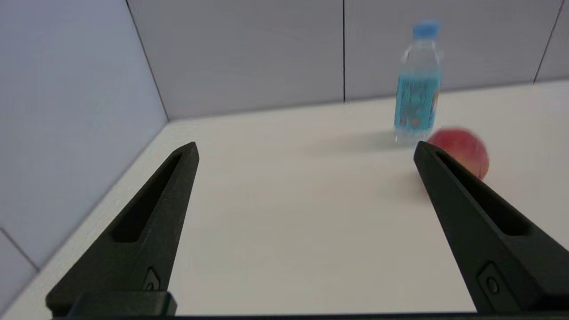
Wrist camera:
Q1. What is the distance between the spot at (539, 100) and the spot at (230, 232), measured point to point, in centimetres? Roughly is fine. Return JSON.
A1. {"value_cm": 61}

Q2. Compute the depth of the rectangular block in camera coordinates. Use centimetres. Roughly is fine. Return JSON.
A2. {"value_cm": null}

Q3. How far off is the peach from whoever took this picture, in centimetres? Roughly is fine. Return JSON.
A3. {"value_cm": 31}

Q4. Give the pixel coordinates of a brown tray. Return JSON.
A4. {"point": null}

